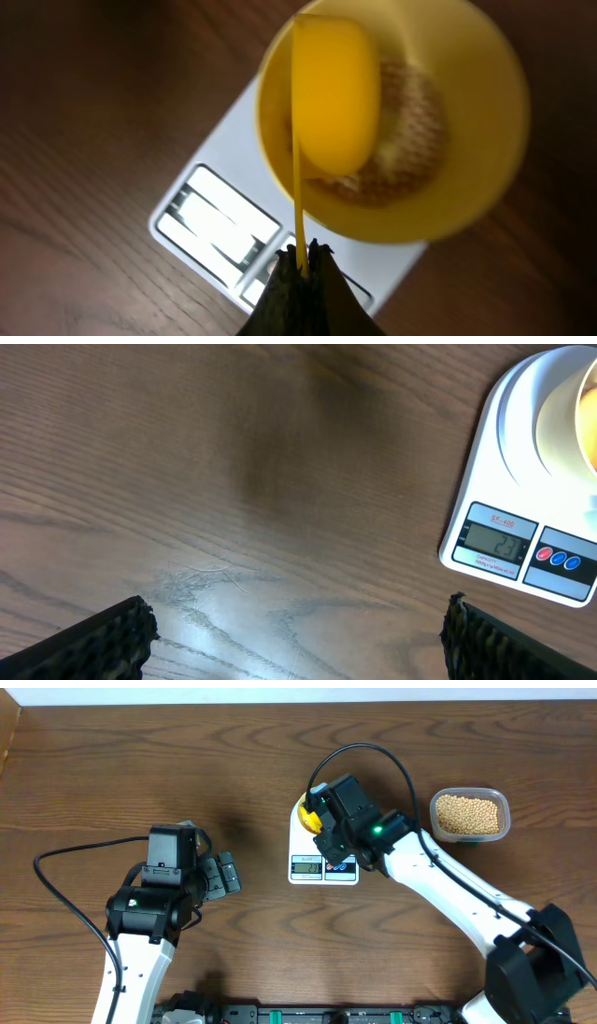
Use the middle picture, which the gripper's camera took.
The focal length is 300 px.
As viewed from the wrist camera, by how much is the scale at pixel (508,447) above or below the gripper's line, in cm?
Target offset 1.1 centimeters up.
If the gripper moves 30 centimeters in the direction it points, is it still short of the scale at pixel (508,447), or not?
No.
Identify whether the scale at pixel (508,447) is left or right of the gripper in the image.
right
